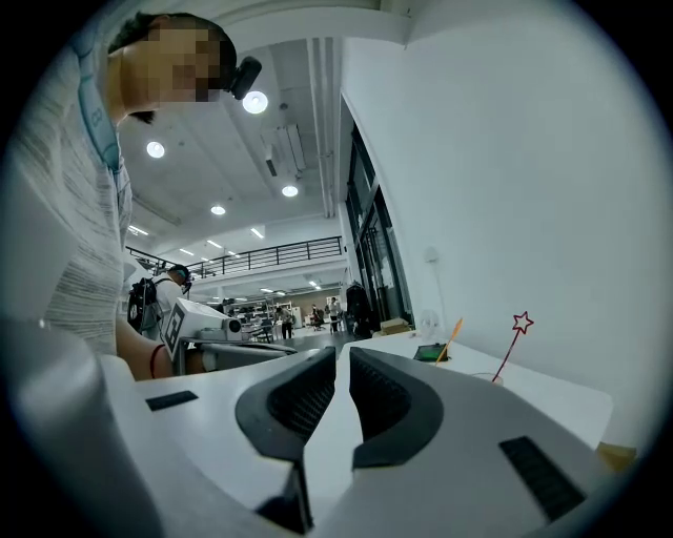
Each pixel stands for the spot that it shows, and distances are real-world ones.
the point at (330,215) → the point at (284,361) length = 6.2 m
lens-to-point at (204,296) distance = 5.1 m
the point at (289,290) distance from lens = 5.7 m
the point at (255,290) depth estimate = 5.6 m
